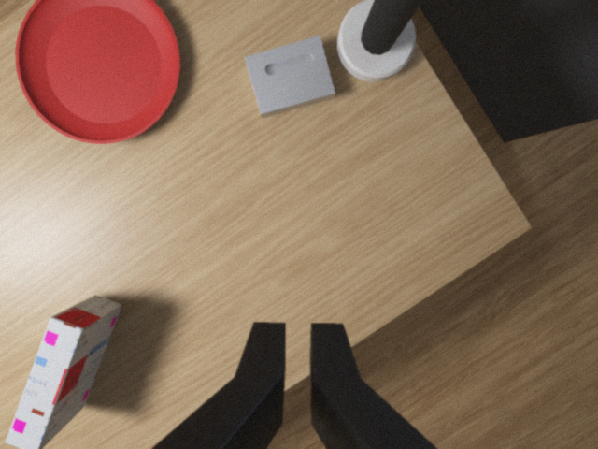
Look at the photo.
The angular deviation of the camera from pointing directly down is 4 degrees.
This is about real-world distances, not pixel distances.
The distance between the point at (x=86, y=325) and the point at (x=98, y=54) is 315 mm.
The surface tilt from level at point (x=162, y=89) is 23 degrees.
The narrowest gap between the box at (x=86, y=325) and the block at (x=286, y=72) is 292 mm.
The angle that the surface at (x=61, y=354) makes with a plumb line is 90 degrees.
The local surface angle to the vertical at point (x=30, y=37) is 57 degrees.
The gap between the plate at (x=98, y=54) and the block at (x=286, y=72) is 76 mm.
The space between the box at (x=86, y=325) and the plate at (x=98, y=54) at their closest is 186 mm.
